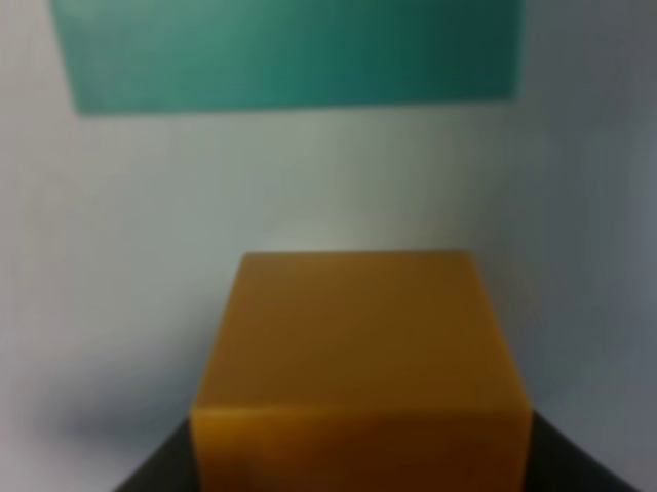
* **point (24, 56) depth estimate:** 10 centimetres.
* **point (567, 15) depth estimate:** 10 centimetres.
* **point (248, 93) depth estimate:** 10 centimetres.
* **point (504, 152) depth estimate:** 10 centimetres.
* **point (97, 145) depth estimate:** 10 centimetres.
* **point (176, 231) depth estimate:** 11 centimetres.
